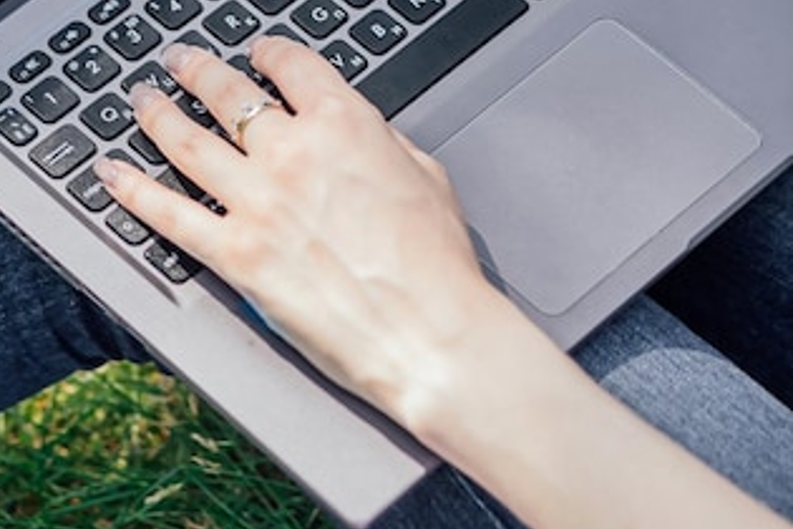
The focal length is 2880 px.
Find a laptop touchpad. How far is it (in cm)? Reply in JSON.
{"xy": [587, 162], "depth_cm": 109.2}
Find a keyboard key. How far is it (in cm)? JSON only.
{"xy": [441, 46], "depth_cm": 111.6}
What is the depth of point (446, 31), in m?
1.119
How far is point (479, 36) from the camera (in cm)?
111.9
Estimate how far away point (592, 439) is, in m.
0.994
